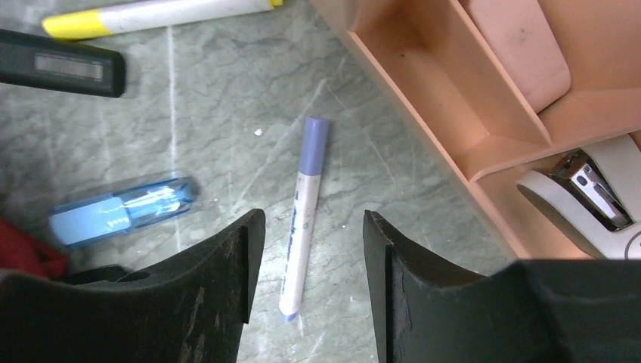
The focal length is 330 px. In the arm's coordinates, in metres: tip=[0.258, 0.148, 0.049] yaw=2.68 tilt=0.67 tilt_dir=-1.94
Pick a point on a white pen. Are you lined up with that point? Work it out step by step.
White pen: at (298, 249)
Where the gripper would land if it went straight down: (322, 197)
Gap right in the picture ≈ -0.013 m
Gap up in the picture ≈ -0.030 m
Picture right, in the arm's axes = (cos(yaw), sin(yaw)) = (cos(2.68), sin(2.68)) = (-0.895, 0.445)
Picture up, in the arm's axes = (-sin(yaw), cos(yaw)) = (-0.445, -0.895)
Move = gap right × picture right + gap up × picture up = -0.013 × (-0.895, 0.445) + (-0.030) × (-0.445, -0.895) = (0.025, 0.021) m
Goal = tip + move = (0.258, 0.148) + (0.025, 0.021) = (0.283, 0.169) m
Length of the move = √(0.025² + 0.021²) = 0.033 m
Lined up (within 0.02 m)? 0.033 ≥ 0.02, so no
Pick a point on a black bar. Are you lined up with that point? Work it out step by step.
Black bar: at (60, 68)
Where the gripper would land if it went straight down: (322, 197)
Gap right in the picture ≈ -0.132 m
Gap up in the picture ≈ 0.070 m
Picture right, in the arm's axes = (cos(yaw), sin(yaw)) = (cos(2.68), sin(2.68)) = (-0.895, 0.445)
Picture up, in the arm's axes = (-sin(yaw), cos(yaw)) = (-0.445, -0.895)
Move = gap right × picture right + gap up × picture up = -0.132 × (-0.895, 0.445) + 0.070 × (-0.445, -0.895) = (0.087, -0.121) m
Goal = tip + move = (0.258, 0.148) + (0.087, -0.121) = (0.345, 0.027) m
Length of the move = √(0.087² + (-0.121)²) = 0.149 m
Lined up (within 0.02 m)? 0.149 ≥ 0.02, so no
